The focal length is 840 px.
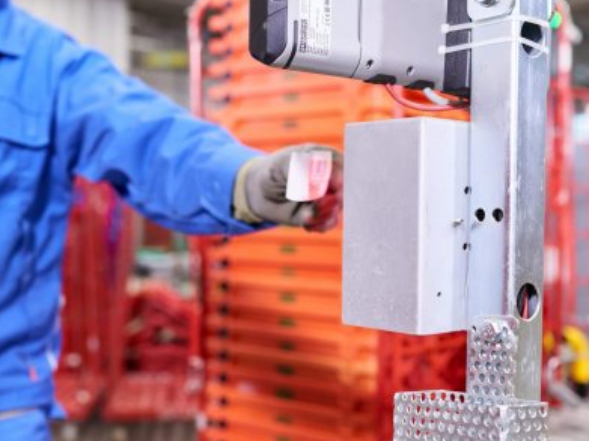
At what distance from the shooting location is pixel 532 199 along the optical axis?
1.29 m

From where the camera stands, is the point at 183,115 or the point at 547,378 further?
the point at 547,378

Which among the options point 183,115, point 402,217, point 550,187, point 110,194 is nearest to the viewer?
point 402,217

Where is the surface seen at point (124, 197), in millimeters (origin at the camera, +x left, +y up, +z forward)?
(419, 56, 2113)

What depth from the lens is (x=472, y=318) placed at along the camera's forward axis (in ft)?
4.19

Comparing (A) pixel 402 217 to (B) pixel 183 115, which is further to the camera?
(B) pixel 183 115

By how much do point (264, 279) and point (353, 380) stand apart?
2.15 feet

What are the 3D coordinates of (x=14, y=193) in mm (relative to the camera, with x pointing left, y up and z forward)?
(679, 66, 2102)

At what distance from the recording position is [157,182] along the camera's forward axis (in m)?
1.92

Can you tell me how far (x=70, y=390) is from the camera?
6702 millimetres

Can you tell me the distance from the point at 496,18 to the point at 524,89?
12 cm

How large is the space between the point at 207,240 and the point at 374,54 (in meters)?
2.75

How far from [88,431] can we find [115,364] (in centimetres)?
60

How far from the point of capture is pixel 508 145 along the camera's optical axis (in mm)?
1262

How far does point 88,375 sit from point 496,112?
237 inches

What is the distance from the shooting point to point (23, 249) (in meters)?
2.12

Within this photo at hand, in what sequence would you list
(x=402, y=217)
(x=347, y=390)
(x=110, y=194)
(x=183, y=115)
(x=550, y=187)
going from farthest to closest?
(x=110, y=194)
(x=550, y=187)
(x=347, y=390)
(x=183, y=115)
(x=402, y=217)

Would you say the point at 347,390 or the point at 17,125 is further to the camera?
the point at 347,390

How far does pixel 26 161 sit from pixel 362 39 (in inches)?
44.4

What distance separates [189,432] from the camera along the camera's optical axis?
22.7ft

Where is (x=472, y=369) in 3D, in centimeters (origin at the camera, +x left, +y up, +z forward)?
(-27, -23, 127)

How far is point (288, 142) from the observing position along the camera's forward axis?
11.7 ft

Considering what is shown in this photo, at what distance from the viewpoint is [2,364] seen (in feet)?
6.80
